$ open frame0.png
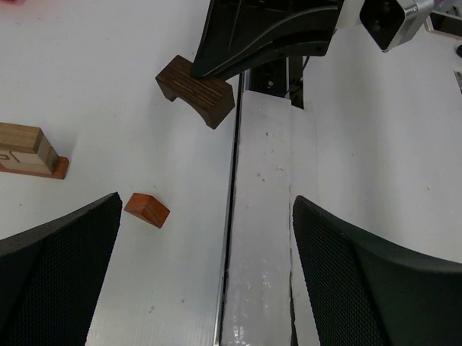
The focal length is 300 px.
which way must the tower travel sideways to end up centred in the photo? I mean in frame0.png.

Right

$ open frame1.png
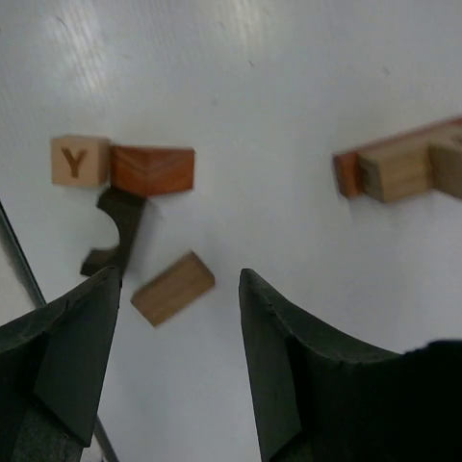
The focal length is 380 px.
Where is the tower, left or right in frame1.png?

Right

